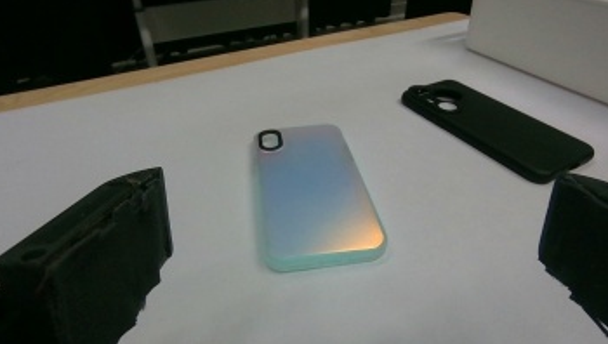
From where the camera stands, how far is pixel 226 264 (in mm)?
221

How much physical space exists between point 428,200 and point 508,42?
302mm

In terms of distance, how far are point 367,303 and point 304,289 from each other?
0.04 m

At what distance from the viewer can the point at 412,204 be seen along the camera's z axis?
260 mm

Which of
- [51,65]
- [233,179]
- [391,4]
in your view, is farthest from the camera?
[391,4]

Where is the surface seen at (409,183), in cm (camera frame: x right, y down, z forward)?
(7.9, 0.8, 27.9)

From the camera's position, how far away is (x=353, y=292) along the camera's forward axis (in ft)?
0.67

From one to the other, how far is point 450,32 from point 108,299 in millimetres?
615

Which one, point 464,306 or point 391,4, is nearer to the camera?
point 464,306

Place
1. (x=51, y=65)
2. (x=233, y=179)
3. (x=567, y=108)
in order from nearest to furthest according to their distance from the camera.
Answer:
(x=233, y=179) → (x=567, y=108) → (x=51, y=65)

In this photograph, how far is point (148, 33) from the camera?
160.9 cm

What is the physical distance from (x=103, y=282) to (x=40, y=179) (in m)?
0.27

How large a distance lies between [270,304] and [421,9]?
5.196 feet

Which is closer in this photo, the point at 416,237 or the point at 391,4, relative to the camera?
the point at 416,237

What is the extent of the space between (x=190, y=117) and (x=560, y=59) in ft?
1.30

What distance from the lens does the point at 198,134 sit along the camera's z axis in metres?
0.34

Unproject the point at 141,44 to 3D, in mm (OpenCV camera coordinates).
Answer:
(-701, -553, 1655)

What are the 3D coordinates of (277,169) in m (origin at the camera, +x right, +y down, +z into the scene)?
(-0.019, -0.002, 0.279)

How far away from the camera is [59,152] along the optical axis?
0.32 metres

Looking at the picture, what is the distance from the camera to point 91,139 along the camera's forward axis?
331mm

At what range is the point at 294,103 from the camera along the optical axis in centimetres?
38.2

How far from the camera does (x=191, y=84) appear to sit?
0.42 meters

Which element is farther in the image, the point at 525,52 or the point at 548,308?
the point at 525,52
